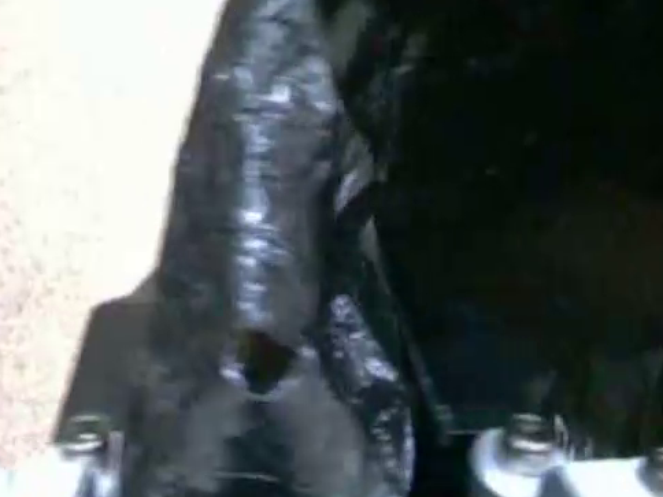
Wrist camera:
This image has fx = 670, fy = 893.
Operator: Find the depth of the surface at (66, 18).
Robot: The surface at (66, 18) sits about 15.7 inches away.
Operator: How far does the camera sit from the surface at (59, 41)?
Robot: The depth is 15.6 inches.
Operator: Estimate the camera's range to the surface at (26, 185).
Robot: The camera is 15.1 inches from the surface at (26, 185).
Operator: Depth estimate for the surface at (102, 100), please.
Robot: Depth: 15.3 inches.
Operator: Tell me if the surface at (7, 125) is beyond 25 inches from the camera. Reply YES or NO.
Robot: NO
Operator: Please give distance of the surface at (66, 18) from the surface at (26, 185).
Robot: I'd say 3.2 inches.
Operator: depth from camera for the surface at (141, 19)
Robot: The depth is 15.7 inches.
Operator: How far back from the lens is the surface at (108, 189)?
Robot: Its depth is about 15.1 inches.
